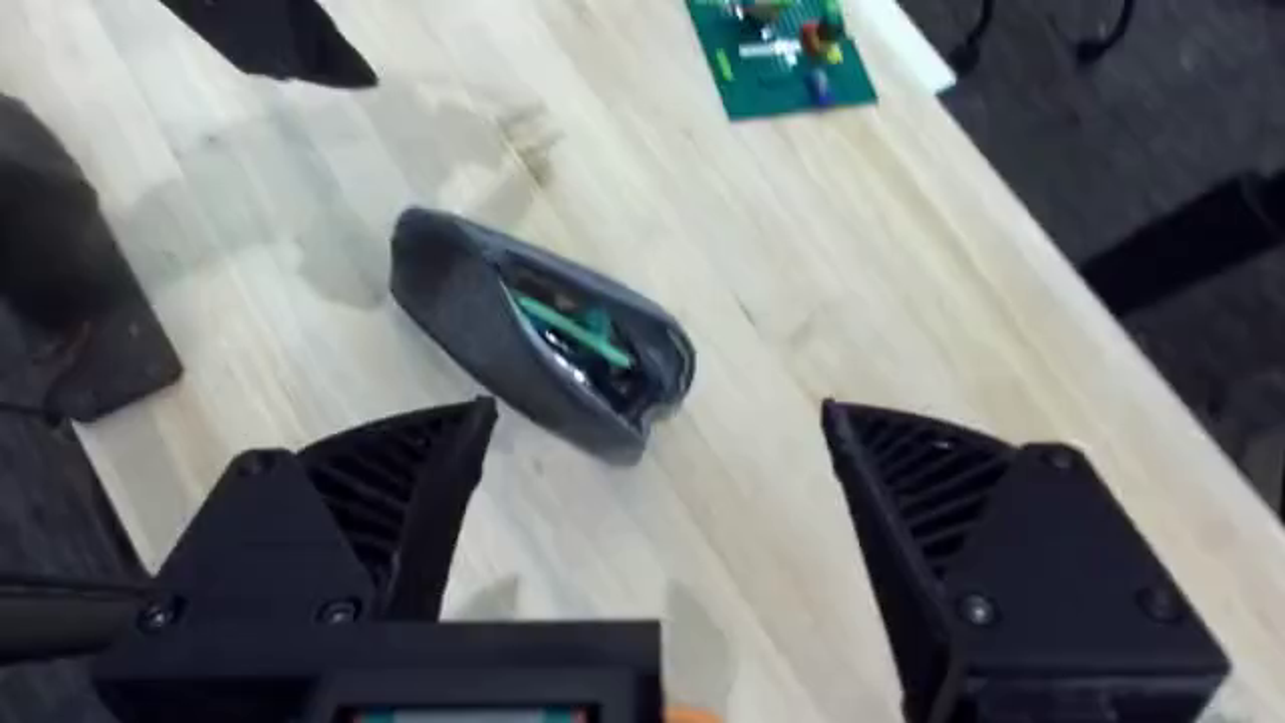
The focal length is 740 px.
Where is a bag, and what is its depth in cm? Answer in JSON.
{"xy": [543, 352], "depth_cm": 46.3}
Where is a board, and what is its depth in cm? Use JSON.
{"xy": [782, 39], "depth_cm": 70.8}
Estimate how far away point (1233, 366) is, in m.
1.92
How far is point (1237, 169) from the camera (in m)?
2.18
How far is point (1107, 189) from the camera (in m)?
2.03
